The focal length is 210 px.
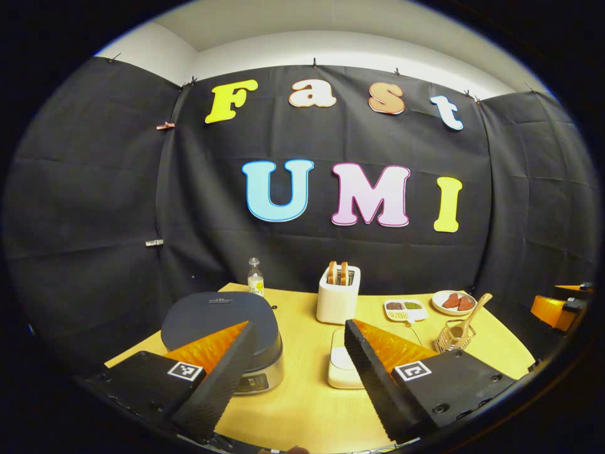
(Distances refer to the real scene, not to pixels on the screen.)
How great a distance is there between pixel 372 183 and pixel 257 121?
651 millimetres

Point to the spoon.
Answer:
(474, 312)

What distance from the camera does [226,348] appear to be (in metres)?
0.09

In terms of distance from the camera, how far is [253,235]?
35.22 inches

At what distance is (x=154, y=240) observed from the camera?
32.76 inches

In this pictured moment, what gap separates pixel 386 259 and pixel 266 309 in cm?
62.1

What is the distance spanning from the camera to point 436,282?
0.79 m

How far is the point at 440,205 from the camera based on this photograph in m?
0.77

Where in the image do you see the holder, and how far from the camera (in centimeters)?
[449, 339], 31.2 centimeters

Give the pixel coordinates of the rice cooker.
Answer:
(217, 324)

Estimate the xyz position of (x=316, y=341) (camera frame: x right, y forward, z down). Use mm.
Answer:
(40, 481, 365)

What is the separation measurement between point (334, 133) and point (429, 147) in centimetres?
47.1

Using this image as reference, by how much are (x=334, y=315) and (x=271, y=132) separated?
91.3 cm

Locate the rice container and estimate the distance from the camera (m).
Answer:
[342,359], 0.365 m

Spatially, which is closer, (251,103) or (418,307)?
(418,307)

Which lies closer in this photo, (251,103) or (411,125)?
(411,125)

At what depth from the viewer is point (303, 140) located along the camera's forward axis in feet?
2.74

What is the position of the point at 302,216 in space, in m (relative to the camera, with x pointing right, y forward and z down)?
(0.001, 0.853, -0.050)

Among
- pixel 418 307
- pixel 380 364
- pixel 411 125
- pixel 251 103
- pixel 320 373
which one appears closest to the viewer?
pixel 380 364

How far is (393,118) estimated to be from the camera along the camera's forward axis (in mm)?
766

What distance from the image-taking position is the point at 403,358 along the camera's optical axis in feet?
0.23
